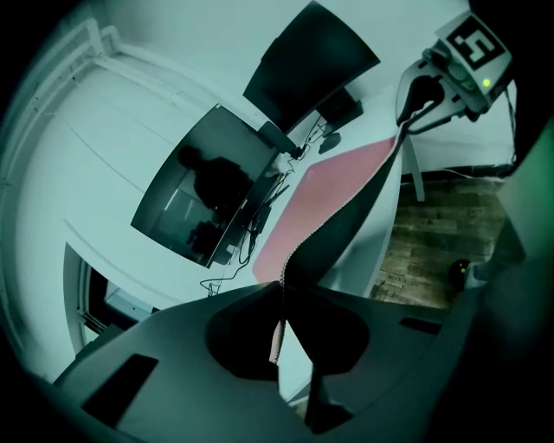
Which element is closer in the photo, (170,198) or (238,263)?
(170,198)

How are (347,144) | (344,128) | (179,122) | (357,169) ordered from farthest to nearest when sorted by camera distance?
(179,122)
(344,128)
(347,144)
(357,169)

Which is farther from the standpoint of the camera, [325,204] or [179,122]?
[179,122]

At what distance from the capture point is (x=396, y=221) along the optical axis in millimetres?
766

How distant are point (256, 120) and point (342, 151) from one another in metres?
0.603

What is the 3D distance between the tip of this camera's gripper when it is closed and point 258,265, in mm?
313

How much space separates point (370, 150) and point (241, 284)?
1.840 ft

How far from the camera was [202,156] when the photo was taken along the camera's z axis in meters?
0.434

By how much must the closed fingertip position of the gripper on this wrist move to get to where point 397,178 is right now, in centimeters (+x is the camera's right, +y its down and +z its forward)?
(20.4, -12.9, 7.4)

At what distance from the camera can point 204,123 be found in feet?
1.366

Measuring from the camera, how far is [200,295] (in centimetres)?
64.3

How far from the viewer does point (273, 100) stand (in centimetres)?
49.1

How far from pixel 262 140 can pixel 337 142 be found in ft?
1.056

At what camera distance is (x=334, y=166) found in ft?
1.168

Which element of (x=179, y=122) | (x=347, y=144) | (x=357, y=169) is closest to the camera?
(x=357, y=169)

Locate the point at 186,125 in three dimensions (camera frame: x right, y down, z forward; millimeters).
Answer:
(-542, -546, 561)

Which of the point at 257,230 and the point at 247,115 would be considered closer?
the point at 257,230

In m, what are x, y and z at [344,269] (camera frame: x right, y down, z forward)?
(0.103, 0.080, 0.192)

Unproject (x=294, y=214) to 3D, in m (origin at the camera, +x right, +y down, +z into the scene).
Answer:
(0.043, -0.019, 0.393)

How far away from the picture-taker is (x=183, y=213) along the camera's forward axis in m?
0.424

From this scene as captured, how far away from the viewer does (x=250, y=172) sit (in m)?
0.526

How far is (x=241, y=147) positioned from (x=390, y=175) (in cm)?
52.7

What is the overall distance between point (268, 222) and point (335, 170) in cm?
30.7

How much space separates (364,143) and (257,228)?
46.1 cm

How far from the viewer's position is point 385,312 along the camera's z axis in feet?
0.136

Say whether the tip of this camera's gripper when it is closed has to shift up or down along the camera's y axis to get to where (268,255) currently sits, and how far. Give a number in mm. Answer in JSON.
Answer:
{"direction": "down", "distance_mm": 53}

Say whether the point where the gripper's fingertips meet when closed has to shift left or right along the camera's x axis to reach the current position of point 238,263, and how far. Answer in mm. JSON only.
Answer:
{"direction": "left", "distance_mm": 188}
